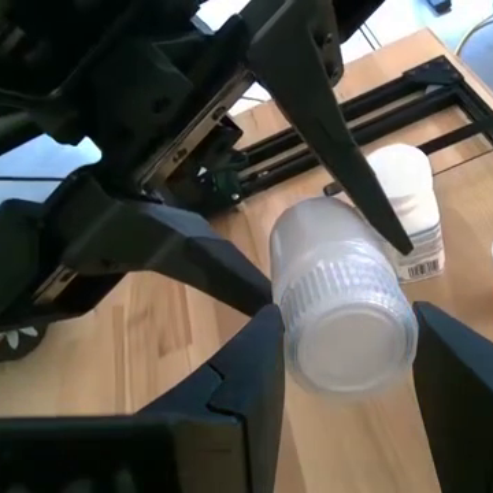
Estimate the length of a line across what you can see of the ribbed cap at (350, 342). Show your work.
Real size ≈ 3.3 cm
Opposite edges: (340, 255), (357, 392)
Size in the image = sqrt((357 - 340)^2 + (392 - 255)^2) = 138 px
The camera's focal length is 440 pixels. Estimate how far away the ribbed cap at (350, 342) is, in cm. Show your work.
Distance = focal length * real size / size in the image = 440 * 3.3 / 138 = 10.5 cm
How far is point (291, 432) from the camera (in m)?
0.41
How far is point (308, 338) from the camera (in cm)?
9.8
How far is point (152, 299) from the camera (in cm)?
54.7
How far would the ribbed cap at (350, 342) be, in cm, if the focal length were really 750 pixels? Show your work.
Distance = focal length * real size / size in the image = 750 * 3.3 / 138 = 17.9 cm
